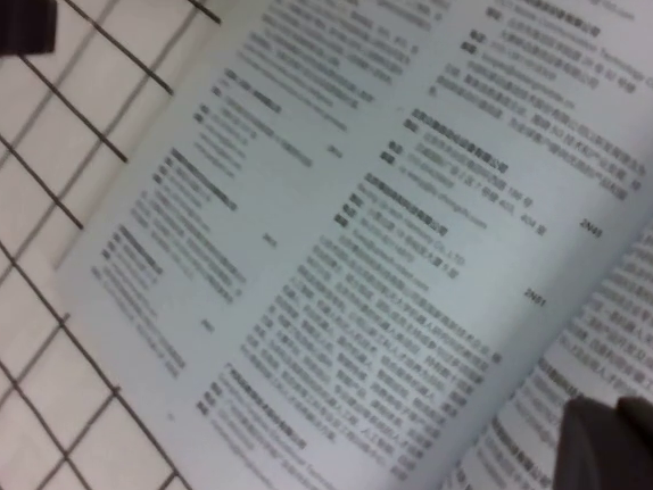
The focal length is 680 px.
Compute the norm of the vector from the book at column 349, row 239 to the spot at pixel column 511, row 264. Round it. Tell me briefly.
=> ~6cm
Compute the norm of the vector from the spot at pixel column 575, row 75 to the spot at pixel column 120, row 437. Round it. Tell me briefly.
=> ~24cm
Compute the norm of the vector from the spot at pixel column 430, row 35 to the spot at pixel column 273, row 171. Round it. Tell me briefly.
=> ~9cm
